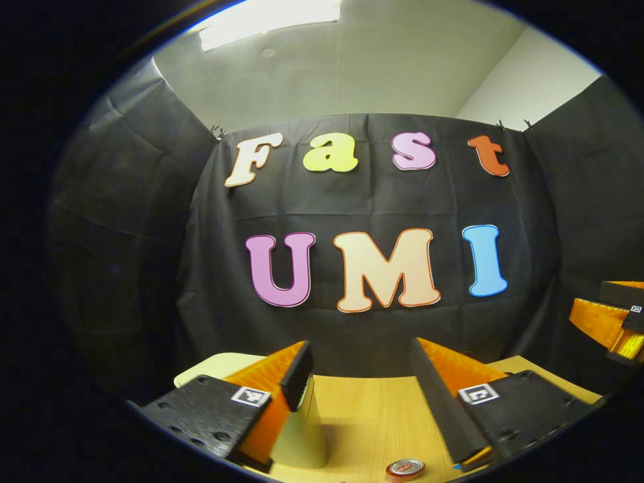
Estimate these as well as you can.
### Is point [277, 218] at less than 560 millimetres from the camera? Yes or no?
No.

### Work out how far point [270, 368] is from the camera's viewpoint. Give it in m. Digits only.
0.097

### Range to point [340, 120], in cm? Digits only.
85.5

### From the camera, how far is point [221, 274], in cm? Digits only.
82.8

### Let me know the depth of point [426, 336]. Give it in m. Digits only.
0.592

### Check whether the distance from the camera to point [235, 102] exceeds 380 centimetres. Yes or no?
No.

